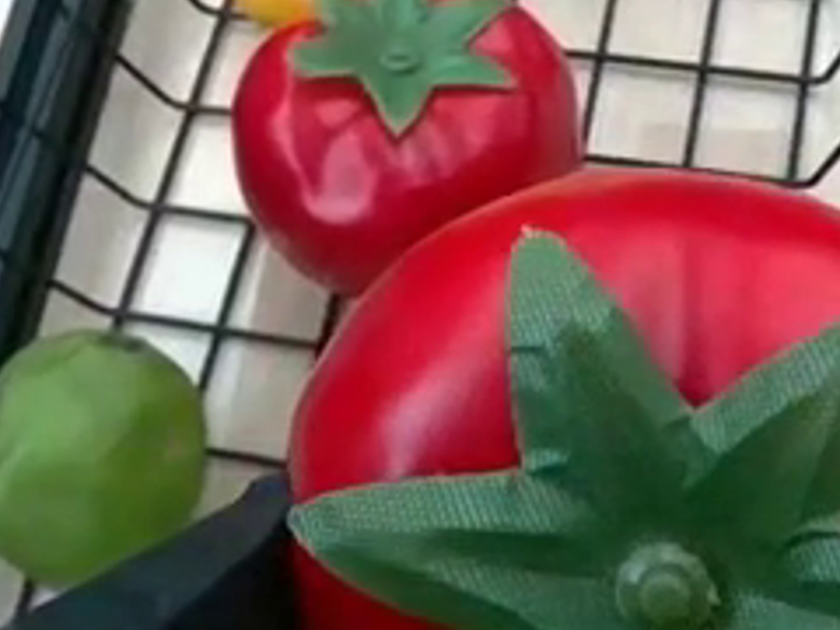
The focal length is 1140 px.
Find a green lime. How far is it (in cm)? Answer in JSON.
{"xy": [85, 449], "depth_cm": 21.7}
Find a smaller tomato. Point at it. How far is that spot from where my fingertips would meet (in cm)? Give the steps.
Where the fingertips would meet: at (682, 531), depth ≈ 11.0 cm
Smaller tomato: at (397, 113), depth ≈ 20.6 cm
Forward = object depth - fingertip depth = 20.6 - 11.0 = 9.6 cm
Right of the fingertips ≈ -4.3 cm
Down from the fingertips ≈ -5.9 cm
Total distance = sqrt(forward^2 + right^2 + down^2) = sqrt(9.6^2 + (-4.3)^2 + (-5.9)^2) = 12.1 cm
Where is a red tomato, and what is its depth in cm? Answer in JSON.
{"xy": [691, 551], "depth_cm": 7.6}
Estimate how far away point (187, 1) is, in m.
0.298
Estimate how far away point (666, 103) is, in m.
0.277
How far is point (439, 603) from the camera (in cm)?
7.9
